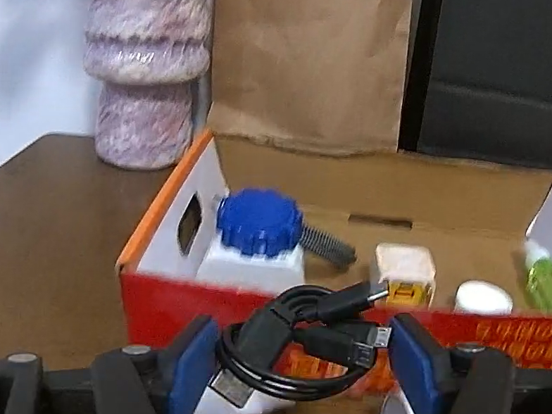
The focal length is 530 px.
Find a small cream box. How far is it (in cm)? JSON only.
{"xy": [404, 272], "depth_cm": 34.4}
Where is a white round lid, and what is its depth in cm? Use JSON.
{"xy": [481, 297], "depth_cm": 35.4}
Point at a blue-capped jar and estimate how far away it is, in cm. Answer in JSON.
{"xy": [258, 234], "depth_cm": 31.4}
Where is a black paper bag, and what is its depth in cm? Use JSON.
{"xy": [541, 36], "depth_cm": 46.1}
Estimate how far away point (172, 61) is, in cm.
48.7
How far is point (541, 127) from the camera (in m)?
0.494
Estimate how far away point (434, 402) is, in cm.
10.0
